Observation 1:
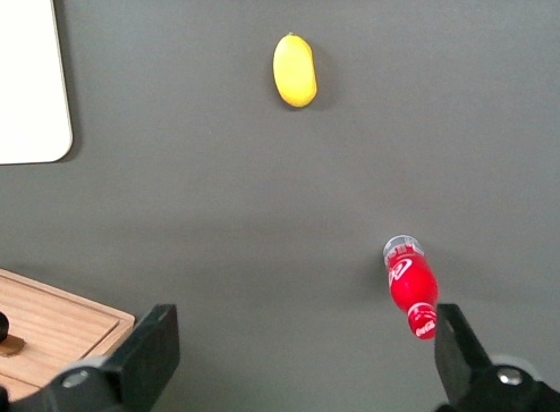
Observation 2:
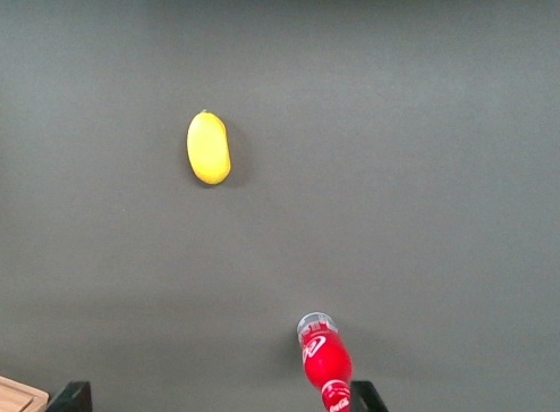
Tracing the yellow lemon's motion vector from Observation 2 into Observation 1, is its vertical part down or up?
Up
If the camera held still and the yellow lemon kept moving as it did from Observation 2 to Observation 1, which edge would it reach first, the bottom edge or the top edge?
The top edge
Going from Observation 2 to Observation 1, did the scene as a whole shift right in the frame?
Yes
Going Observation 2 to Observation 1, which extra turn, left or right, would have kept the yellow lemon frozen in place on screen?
Right
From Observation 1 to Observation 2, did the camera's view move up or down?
Up
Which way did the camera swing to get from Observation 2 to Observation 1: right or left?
Left
